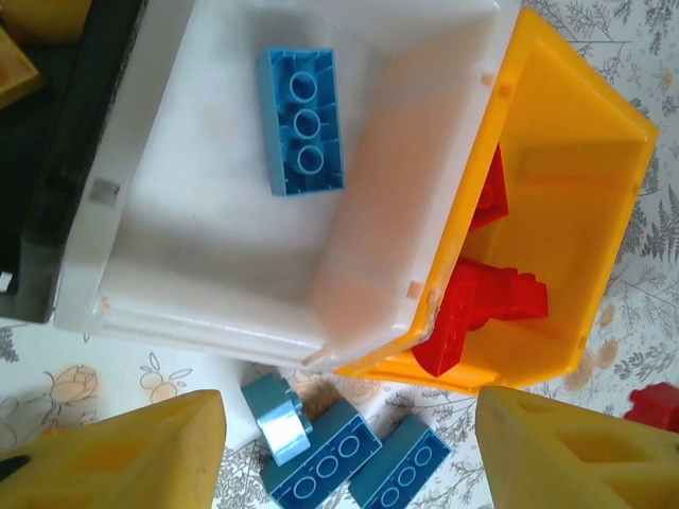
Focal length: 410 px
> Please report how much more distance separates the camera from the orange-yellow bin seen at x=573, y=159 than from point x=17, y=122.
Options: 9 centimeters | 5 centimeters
9 centimeters
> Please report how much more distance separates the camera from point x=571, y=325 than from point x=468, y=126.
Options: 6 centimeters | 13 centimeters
6 centimeters
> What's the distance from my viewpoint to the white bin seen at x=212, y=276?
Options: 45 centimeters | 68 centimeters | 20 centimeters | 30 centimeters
20 centimeters
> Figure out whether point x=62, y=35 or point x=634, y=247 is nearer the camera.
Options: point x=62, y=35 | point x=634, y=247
point x=62, y=35
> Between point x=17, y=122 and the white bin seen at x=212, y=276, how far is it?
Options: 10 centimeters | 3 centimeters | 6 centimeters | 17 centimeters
10 centimeters
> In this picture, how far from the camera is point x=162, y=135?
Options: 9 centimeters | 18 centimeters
18 centimeters
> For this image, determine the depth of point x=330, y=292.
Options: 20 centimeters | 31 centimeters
20 centimeters
